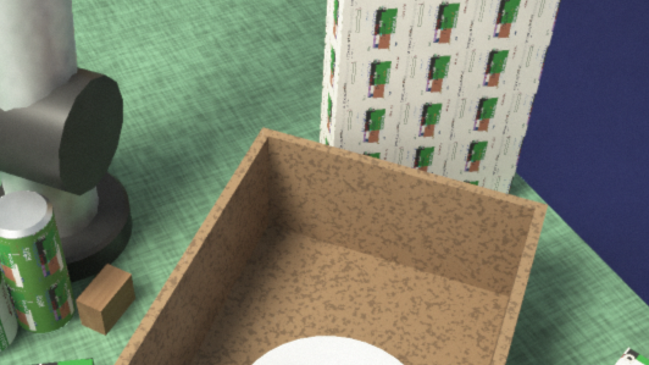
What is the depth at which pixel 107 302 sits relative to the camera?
796 mm

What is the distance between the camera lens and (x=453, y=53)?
31.66 inches

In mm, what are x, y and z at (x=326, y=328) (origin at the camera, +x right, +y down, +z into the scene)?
(2, 131, 826)

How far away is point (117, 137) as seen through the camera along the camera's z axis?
830 millimetres

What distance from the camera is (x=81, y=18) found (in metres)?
1.156

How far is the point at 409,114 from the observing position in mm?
844

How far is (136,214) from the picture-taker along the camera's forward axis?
3.020 ft

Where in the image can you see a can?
(32, 260)

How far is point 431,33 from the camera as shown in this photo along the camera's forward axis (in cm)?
78.5

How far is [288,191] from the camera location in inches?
34.31
